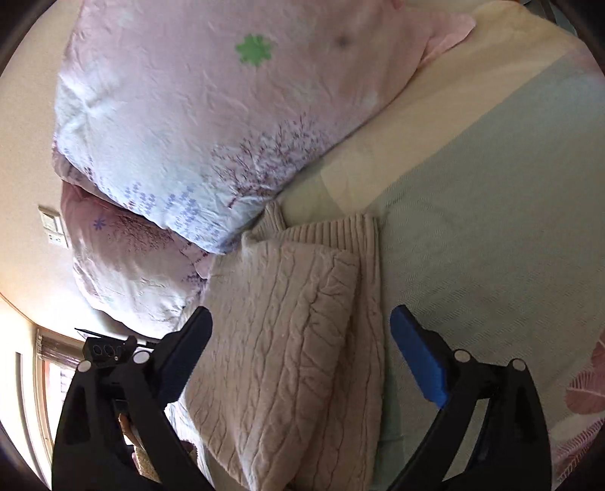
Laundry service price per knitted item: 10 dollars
Query: Report the depth value at the spot at x=170, y=82. [centimetres] Tell me briefly.
Result: Close to 11.7 centimetres.
Query: Depth of the spot at x=150, y=211 from the viewer? [centimetres] Tell me briefly.
Result: The spot at x=150, y=211 sits about 25.0 centimetres away.
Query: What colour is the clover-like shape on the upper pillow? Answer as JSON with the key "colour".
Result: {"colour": "green"}
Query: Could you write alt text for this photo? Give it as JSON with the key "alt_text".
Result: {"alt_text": "A folded beige cable-knit garment lying on a bed beside floral pillows, seen between the fingers of a gripper"}
Query: At what distance from the camera does the pastel patchwork bedspread @ x=472, y=226 appear? [centimetres] Tell me briefly.
Result: About 9.9 centimetres from the camera.
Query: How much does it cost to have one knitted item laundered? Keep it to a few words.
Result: 10 dollars
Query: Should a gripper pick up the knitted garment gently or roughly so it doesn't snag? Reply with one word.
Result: Gently
